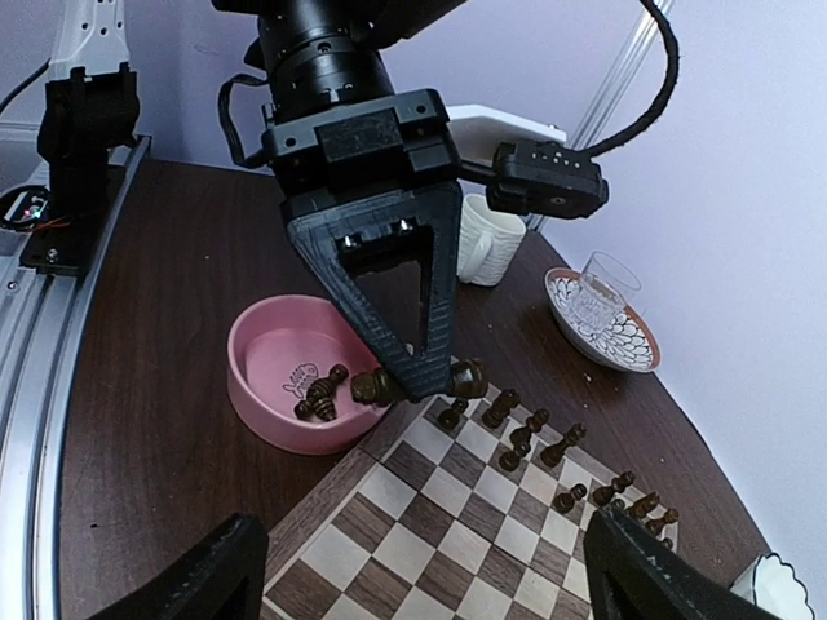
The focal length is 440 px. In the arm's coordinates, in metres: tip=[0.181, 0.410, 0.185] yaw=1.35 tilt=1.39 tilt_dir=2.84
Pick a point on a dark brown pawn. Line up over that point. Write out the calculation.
Dark brown pawn: at (564, 503)
Going straight down, the gripper lands: below the picture
Gap right in the picture ≈ 0.176 m
Gap up in the picture ≈ 0.115 m
Picture right, in the arm's axes = (cos(yaw), sin(yaw)) = (cos(1.35), sin(1.35)) = (0.219, 0.976)
Picture up, in the arm's axes = (-sin(yaw), cos(yaw)) = (-0.976, 0.219)
Move = gap right * picture right + gap up * picture up = 0.176 * (0.219, 0.976) + 0.115 * (-0.976, 0.219) = (-0.074, 0.197) m
New position = tip + move = (0.181, 0.410) + (-0.074, 0.197) = (0.107, 0.607) m
Distance to move = sqrt((-0.074)^2 + 0.197^2) = 0.210 m
Already lined up (within 0.02 m)? 0.210 >= 0.02, so no
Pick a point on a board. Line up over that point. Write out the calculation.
Board: at (418, 530)
Going straight down, the gripper lands: below the picture
Gap right in the picture ≈ 0.058 m
Gap up in the picture ≈ 0.080 m
Picture right, in the arm's axes = (cos(yaw), sin(yaw)) = (cos(1.35), sin(1.35)) = (0.219, 0.976)
Picture up, in the arm's axes = (-sin(yaw), cos(yaw)) = (-0.976, 0.219)
Move = gap right * picture right + gap up * picture up = 0.058 * (0.219, 0.976) + 0.080 * (-0.976, 0.219) = (-0.065, 0.074) m
New position = tip + move = (0.181, 0.410) + (-0.065, 0.074) = (0.116, 0.484) m
Distance to move = sqrt((-0.065)^2 + 0.074^2) = 0.098 m
Already lined up (within 0.02 m)? 0.098 >= 0.02, so no
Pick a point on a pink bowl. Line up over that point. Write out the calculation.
Pink bowl: at (288, 339)
Going straight down, the gripper lands: below the picture
Gap right in the picture ≈ -0.053 m
Gap up in the picture ≈ 0.225 m
Picture right, in the arm's axes = (cos(yaw), sin(yaw)) = (cos(1.35), sin(1.35)) = (0.219, 0.976)
Picture up, in the arm's axes = (-sin(yaw), cos(yaw)) = (-0.976, 0.219)
Move = gap right * picture right + gap up * picture up = -0.053 * (0.219, 0.976) + 0.225 * (-0.976, 0.219) = (-0.231, -0.002) m
New position = tip + move = (0.181, 0.410) + (-0.231, -0.002) = (-0.050, 0.408) m
Distance to move = sqrt((-0.231)^2 + (-0.002)^2) = 0.231 m
Already lined up (within 0.02 m)? 0.231 >= 0.02, so no
